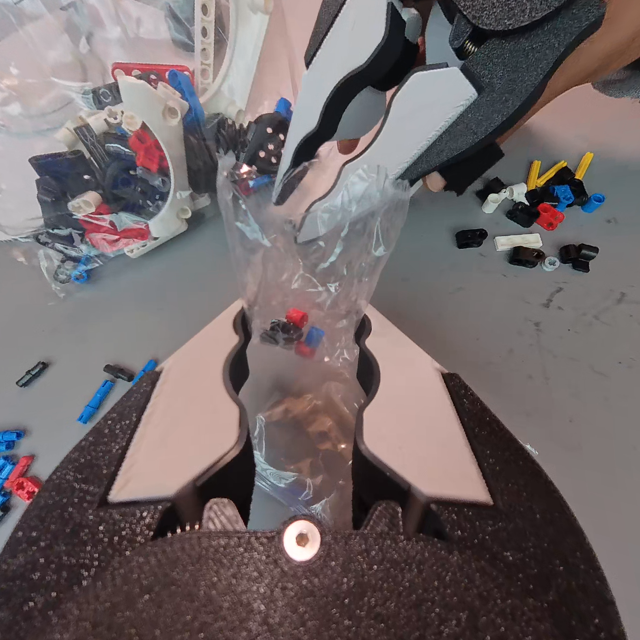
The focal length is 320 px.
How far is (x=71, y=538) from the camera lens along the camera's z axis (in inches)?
2.02

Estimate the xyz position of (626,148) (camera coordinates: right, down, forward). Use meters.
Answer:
(0.189, -0.105, 0.212)

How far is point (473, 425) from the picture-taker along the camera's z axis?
7.8 centimetres

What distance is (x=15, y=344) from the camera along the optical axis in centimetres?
17.7

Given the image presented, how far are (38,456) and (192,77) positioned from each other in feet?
0.706

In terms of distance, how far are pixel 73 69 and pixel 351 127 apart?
13.6 centimetres

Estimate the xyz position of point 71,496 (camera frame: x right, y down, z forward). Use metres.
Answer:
(-0.048, 0.034, 0.058)

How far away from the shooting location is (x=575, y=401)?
0.159 metres

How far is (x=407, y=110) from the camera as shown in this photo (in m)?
0.132

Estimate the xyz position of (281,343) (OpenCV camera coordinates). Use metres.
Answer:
(-0.016, 0.010, 0.123)

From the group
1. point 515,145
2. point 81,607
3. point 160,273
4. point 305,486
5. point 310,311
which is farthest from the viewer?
point 515,145

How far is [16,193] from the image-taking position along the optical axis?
0.144m

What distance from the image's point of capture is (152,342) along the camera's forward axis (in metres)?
0.176

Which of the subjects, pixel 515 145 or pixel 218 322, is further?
pixel 515 145

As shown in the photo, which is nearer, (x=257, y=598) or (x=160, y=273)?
(x=257, y=598)

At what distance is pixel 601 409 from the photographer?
0.515ft

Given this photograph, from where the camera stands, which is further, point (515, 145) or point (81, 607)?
point (515, 145)

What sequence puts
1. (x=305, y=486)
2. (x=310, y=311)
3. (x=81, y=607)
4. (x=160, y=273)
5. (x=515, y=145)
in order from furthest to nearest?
(x=515, y=145), (x=160, y=273), (x=305, y=486), (x=310, y=311), (x=81, y=607)

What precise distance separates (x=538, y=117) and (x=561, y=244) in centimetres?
9.6

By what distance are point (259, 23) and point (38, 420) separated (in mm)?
232

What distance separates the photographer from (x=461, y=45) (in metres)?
0.119

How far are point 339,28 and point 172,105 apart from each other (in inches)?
3.17

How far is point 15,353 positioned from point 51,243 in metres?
0.068
